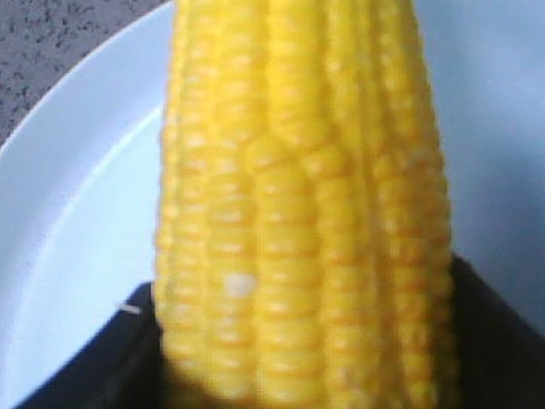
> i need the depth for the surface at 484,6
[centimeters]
Approximately 15cm
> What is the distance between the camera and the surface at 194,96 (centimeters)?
Approximately 10cm
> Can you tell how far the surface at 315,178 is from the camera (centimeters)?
Approximately 9cm
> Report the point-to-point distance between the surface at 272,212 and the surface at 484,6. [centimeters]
Approximately 8cm
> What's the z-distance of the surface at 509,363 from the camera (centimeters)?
Approximately 9cm
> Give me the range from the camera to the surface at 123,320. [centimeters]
Approximately 10cm
